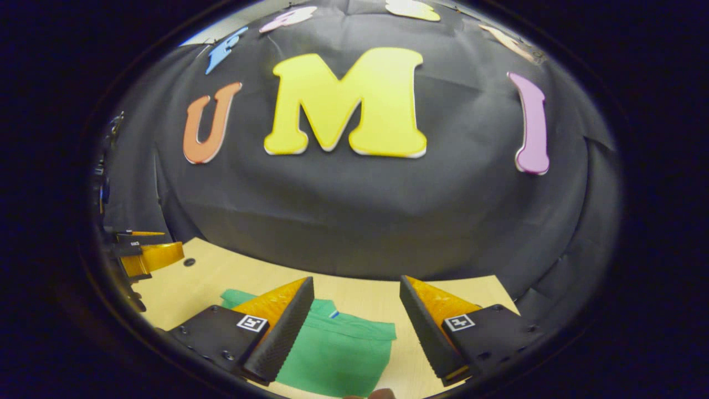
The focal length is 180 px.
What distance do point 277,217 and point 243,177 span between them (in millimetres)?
149

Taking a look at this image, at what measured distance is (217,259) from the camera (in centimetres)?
43.8

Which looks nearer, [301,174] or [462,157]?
[462,157]

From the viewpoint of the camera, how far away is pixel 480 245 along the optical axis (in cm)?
35.3

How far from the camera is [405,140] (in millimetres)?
306

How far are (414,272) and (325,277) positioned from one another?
0.788 feet

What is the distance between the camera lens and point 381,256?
1.338 ft

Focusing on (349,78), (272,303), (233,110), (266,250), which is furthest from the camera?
(266,250)

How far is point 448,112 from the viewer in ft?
0.887

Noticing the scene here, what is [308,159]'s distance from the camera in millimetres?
348

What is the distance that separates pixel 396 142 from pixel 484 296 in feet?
1.627

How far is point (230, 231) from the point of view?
451 mm

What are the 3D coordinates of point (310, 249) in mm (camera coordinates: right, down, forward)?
(-116, 132, 430)

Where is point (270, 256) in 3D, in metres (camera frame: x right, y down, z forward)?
(-0.256, 0.179, 0.464)

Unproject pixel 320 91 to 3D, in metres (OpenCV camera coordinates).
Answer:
(-0.074, -0.271, 0.297)

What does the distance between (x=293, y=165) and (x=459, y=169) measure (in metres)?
0.343

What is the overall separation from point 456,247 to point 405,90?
413 millimetres

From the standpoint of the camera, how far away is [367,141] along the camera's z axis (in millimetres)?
319

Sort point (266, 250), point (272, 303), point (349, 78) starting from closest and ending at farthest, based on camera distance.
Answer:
point (272, 303)
point (349, 78)
point (266, 250)

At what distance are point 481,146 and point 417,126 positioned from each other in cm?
14.2

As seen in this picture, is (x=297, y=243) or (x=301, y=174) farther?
(x=297, y=243)

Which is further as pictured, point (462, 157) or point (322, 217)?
point (322, 217)

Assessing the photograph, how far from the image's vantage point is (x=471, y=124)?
0.870 ft
